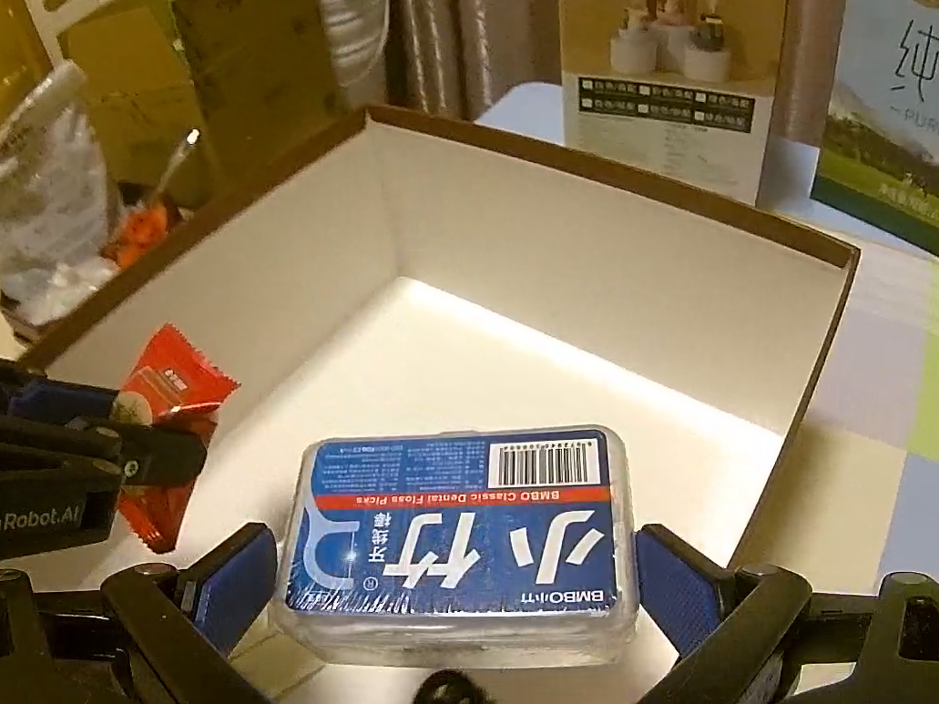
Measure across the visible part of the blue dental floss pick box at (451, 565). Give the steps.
Actual span ≈ 4.8 cm
Opposite edges: (445, 434), (457, 665)
Apparent span = √((457 − 445)² + (665 − 434)²) = 231 px
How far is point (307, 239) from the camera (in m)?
0.328
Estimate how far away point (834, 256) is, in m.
0.221
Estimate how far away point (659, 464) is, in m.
0.297
